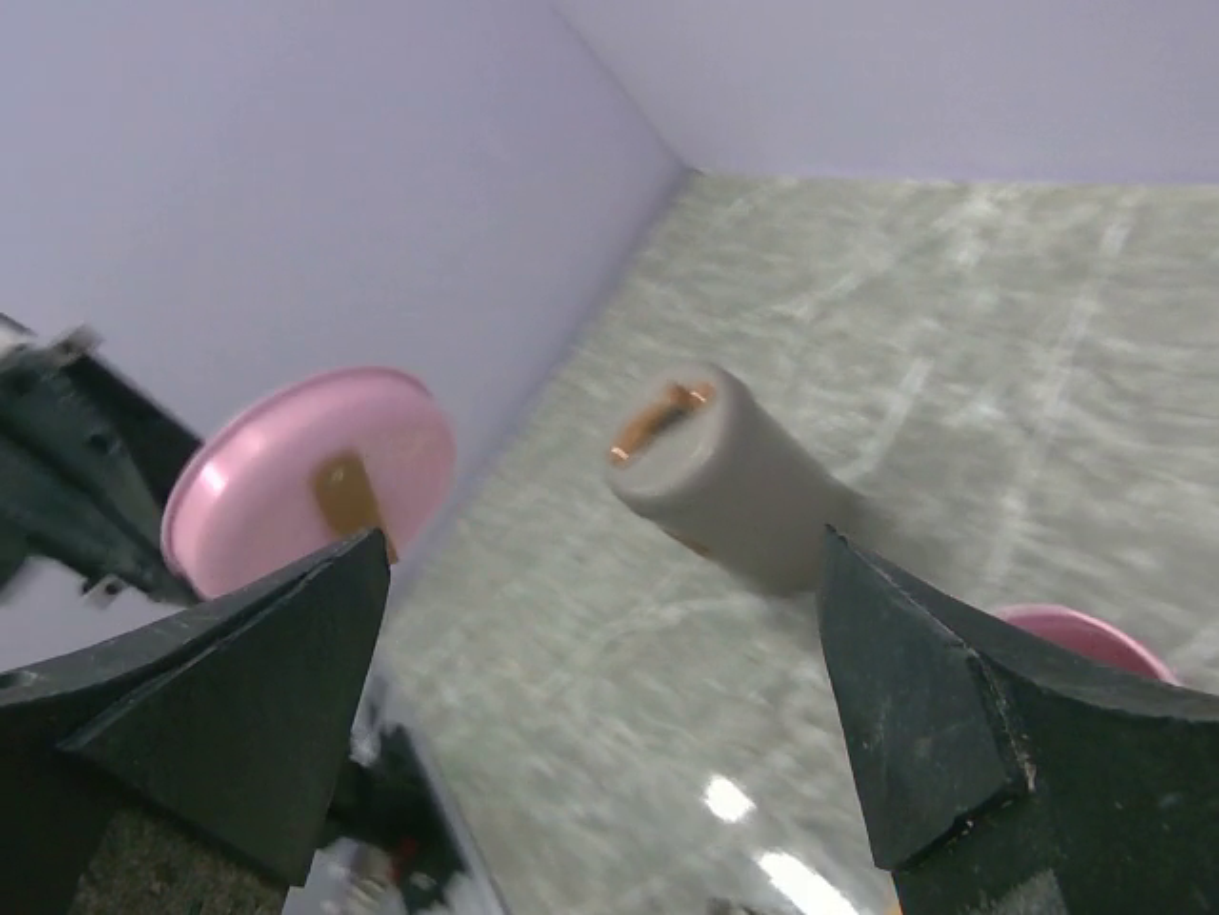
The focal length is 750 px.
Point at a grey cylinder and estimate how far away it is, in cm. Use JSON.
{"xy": [705, 466], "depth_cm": 44.4}
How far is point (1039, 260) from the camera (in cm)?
54.8
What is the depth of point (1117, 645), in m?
0.263
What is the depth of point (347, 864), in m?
0.661
